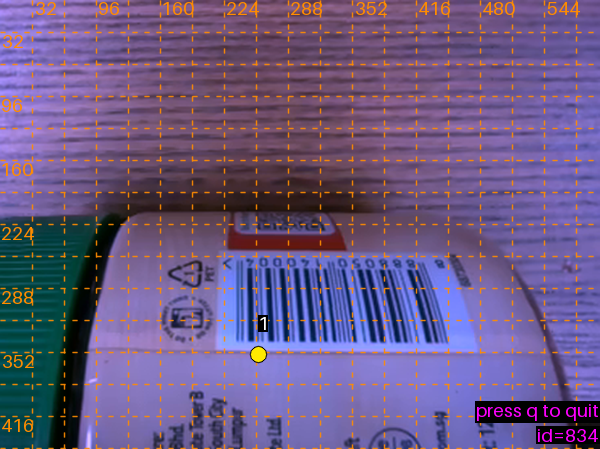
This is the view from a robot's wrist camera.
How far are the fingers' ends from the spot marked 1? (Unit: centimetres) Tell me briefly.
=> Around 4 cm to the spot marked 1.
